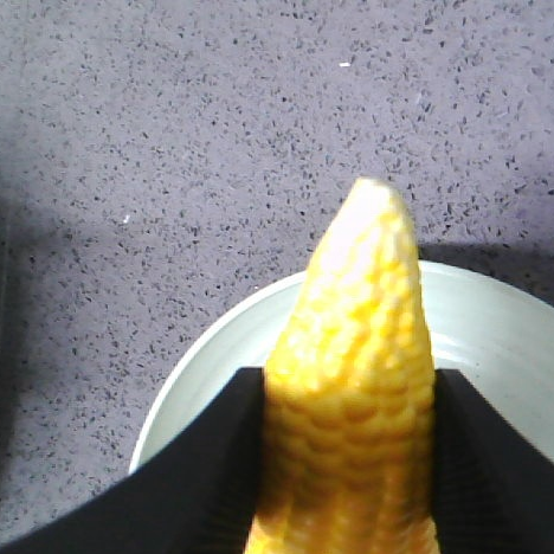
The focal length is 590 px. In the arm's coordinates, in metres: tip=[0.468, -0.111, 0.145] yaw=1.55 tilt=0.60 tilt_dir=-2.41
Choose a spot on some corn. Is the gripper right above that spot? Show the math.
Corn: at (347, 432)
Going straight down, the gripper lands at: (352, 413)
Gap right in the picture ≈ 0.007 m
Gap up in the picture ≈ 0.000 m
Picture right, in the arm's axes = (cos(yaw), sin(yaw)) = (cos(1.55), sin(1.55)) = (0.021, 1.000)
Picture up, in the arm's axes = (-sin(yaw), cos(yaw)) = (-1.000, 0.021)
Move = gap right × picture right + gap up × picture up = 0.007 × (0.021, 1.000) + 0.000 × (-1.000, 0.021) = (0.000, 0.007) m
Goal = tip + move = (0.468, -0.111) + (0.000, 0.007) = (0.468, -0.104) m
Distance to move = √(0.000² + 0.007²) = 0.007 m
Lined up (within 0.02 m)? 0.007 < 0.02, so yes
